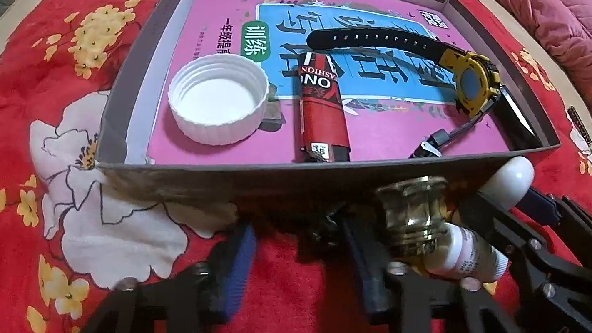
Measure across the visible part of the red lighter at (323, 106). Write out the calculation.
Actual size ~ 2.3 cm
Endpoints: (299, 109), (343, 105)
Size in pixels = sqrt((343 - 299)**2 + (109 - 105)**2) = 44 px
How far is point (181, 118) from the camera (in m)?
0.105
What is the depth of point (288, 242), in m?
0.110
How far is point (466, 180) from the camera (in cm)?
12.8
